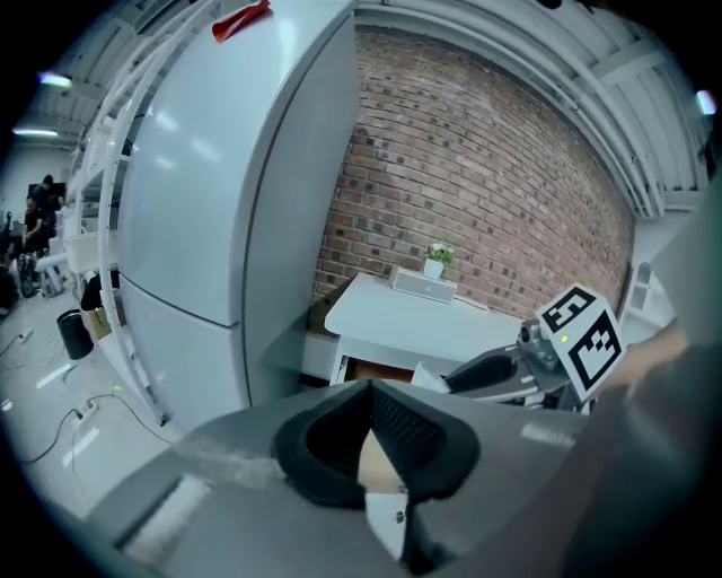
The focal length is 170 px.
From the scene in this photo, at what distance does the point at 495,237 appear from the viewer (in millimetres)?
739

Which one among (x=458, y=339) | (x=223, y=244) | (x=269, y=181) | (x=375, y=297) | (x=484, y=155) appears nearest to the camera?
(x=223, y=244)

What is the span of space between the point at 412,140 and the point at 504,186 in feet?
1.79

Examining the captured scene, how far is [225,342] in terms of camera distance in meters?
0.24

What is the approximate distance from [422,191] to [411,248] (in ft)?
0.92

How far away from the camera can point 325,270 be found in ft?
2.65

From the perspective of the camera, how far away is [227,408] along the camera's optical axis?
0.937 ft

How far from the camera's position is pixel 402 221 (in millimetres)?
742

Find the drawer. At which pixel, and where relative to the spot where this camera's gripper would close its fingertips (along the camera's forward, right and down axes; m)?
(378, 371), offset (0.337, 0.027, 0.165)

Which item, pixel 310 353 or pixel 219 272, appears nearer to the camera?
pixel 219 272

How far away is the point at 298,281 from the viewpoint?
56.2cm

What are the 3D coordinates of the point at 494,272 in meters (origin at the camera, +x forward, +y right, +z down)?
(0.784, 0.694, -0.114)

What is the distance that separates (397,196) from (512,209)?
0.65 metres

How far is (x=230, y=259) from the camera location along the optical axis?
205 mm

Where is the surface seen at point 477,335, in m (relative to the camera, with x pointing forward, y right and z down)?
(0.390, 0.292, 0.110)

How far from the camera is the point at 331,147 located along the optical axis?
1.433ft

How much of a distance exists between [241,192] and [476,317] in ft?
2.37

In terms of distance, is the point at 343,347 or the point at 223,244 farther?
the point at 343,347
